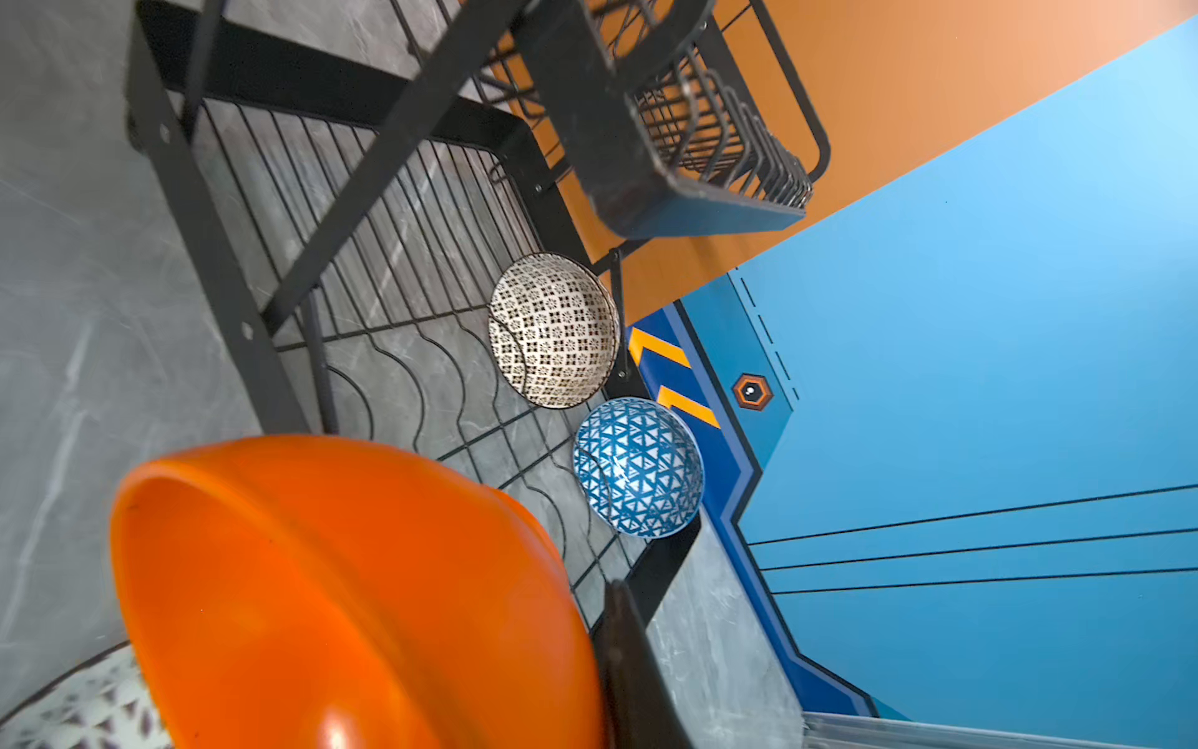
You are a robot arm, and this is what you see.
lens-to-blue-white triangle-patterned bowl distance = 40.6 cm
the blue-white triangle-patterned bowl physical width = 10.9 cm
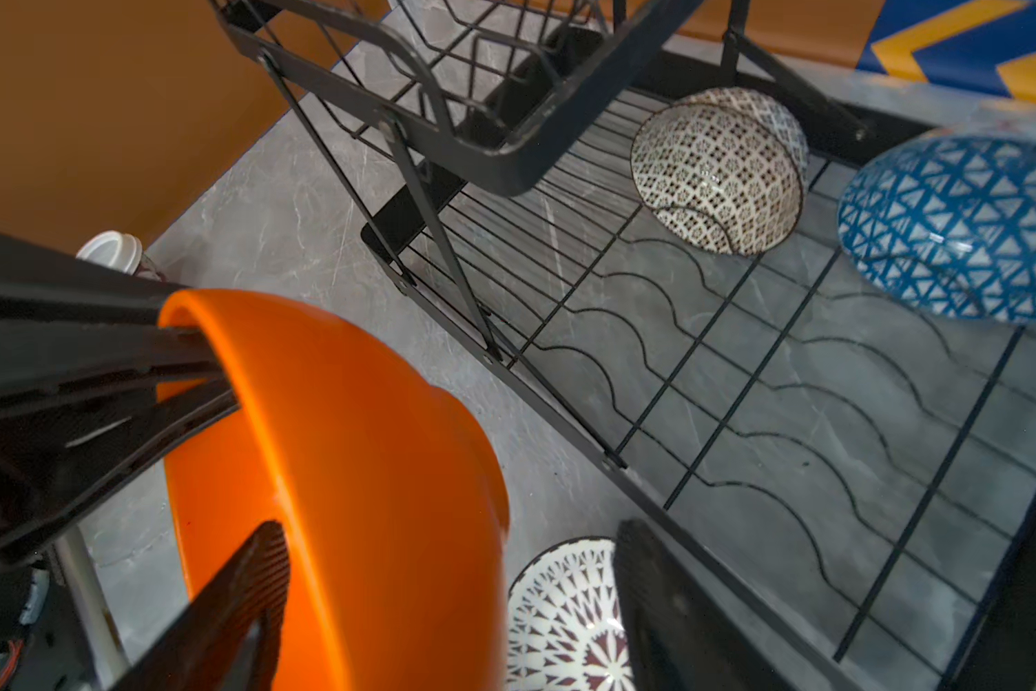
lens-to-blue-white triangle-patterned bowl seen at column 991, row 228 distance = 28.0 cm
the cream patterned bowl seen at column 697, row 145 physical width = 11.4 cm
